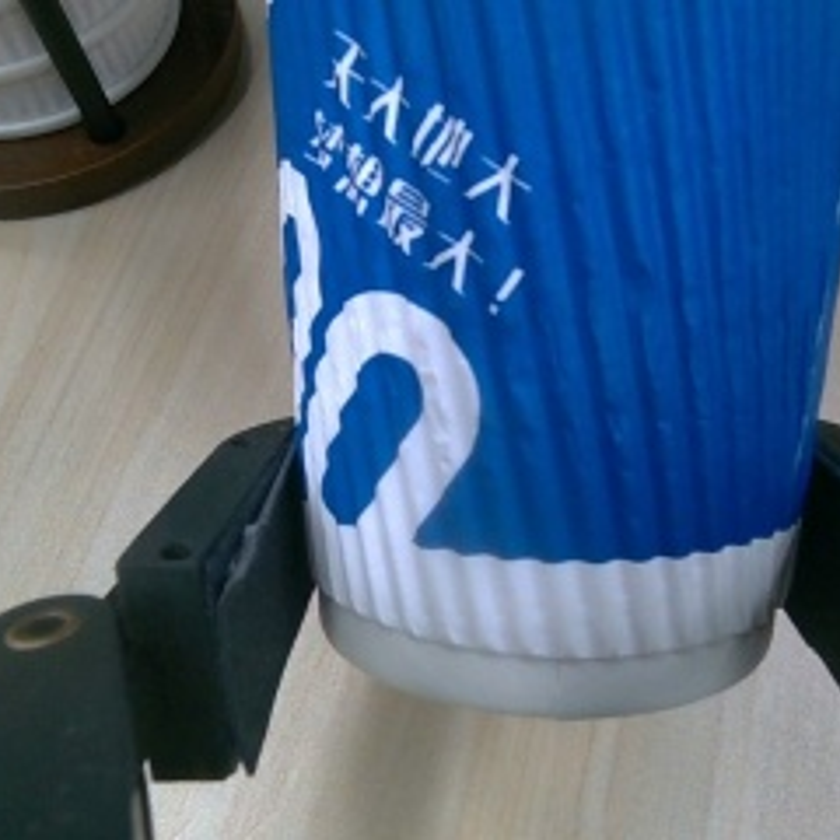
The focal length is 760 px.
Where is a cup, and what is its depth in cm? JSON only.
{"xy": [568, 166], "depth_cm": 5.3}
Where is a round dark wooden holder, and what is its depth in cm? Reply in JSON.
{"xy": [40, 176], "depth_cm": 16.4}
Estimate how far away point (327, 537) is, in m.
0.070
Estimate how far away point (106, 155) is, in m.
0.168
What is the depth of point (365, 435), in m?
0.063
